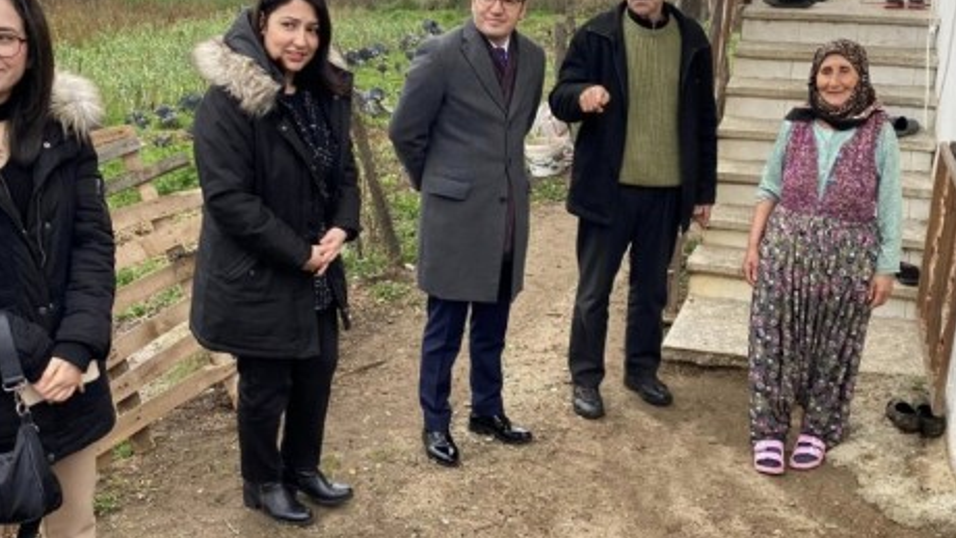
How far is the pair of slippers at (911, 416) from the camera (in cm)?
375.8
